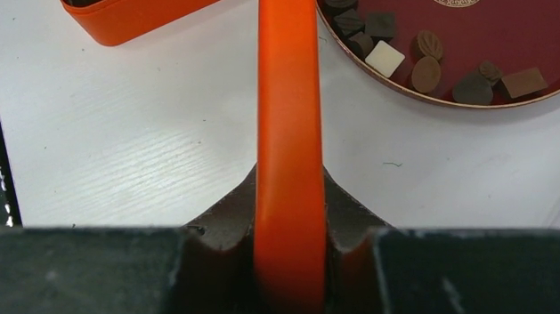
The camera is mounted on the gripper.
Query: If I flick the red plate at (x=530, y=15) sideways toward whichever left-or-right border of the image is farthest, does it go right or left?
Result: Left.
Query: Would nudging the camera leftward bring the red plate at (x=530, y=15) closer to the middle of the view?
Result: No.
